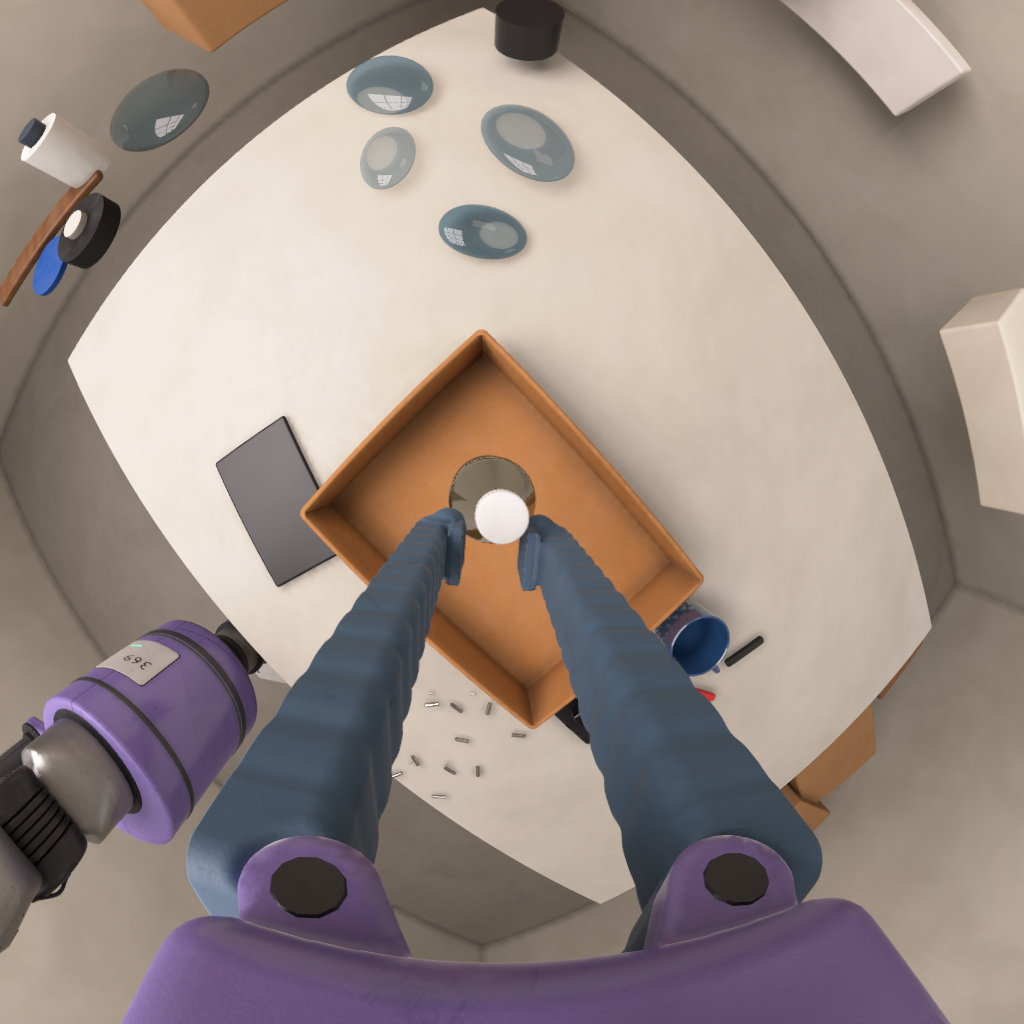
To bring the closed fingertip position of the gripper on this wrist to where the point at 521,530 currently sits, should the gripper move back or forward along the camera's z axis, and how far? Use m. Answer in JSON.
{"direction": "back", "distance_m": 0.041}

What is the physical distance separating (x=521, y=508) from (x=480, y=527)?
27 millimetres

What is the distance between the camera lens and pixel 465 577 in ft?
2.208

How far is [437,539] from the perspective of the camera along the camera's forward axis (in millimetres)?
241

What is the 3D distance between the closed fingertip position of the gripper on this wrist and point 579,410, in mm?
408

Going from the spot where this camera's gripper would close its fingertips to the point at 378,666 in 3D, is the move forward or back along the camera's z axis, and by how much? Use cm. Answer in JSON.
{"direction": "back", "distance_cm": 20.3}

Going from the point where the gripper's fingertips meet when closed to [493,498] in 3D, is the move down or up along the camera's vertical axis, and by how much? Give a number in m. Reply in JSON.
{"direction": "up", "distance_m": 0.032}

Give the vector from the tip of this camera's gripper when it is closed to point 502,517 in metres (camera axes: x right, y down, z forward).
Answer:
(0.008, -0.021, -0.044)

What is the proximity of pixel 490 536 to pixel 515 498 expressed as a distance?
0.088 ft

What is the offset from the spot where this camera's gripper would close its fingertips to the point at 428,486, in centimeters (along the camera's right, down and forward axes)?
(-11.1, -6.3, 34.6)

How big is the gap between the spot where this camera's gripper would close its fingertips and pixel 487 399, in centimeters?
38.2

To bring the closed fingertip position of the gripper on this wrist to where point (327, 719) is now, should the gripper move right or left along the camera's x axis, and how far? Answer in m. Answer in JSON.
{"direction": "left", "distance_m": 0.023}

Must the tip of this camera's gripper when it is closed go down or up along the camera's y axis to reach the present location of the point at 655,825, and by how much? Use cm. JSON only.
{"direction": "down", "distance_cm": 3.3}

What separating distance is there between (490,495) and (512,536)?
2.8 centimetres

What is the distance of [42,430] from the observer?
1213mm

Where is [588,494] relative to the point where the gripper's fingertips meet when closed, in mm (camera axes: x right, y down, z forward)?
(131, -51, 361)

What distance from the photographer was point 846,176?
2.977 ft

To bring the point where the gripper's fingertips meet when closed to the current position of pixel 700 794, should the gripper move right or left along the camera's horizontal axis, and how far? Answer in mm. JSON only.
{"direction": "right", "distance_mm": 46}

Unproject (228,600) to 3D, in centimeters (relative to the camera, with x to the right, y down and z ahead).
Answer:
(-51.1, 16.0, 66.6)

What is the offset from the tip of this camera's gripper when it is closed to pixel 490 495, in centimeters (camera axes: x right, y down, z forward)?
(0.1, -3.4, -4.6)
